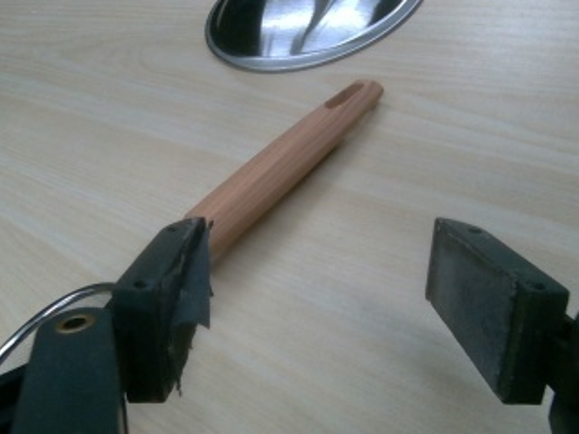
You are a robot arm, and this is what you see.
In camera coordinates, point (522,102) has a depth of 0.168 m.
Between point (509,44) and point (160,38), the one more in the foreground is point (509,44).
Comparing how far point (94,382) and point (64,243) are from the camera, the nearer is point (94,382).
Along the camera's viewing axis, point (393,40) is 0.211 m out.
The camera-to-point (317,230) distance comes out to 0.163 m.
